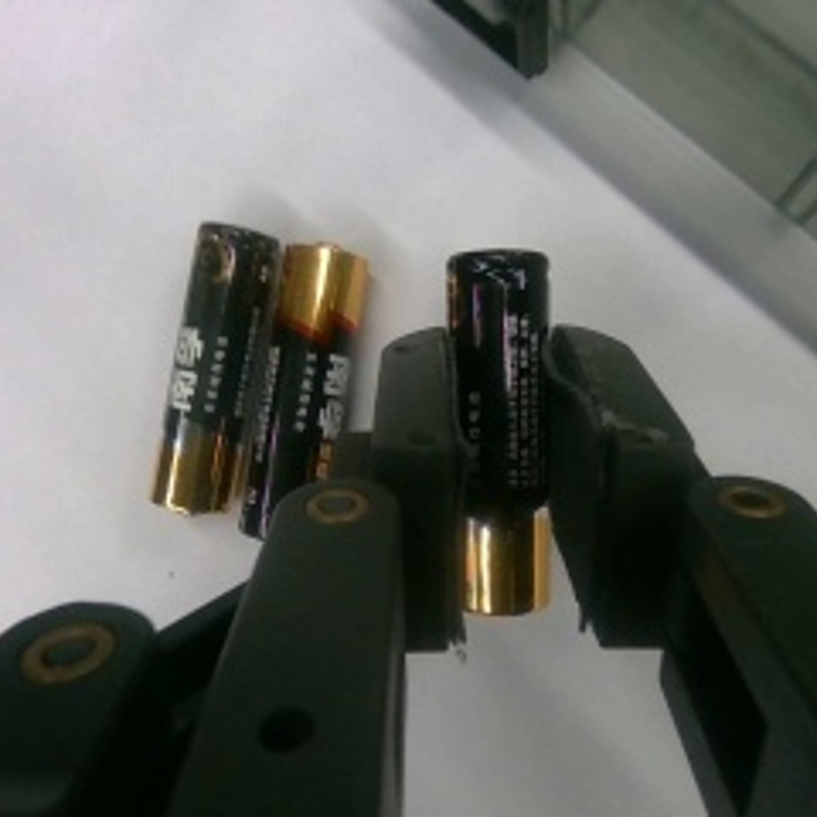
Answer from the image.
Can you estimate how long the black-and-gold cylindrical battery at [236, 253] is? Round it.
2 in
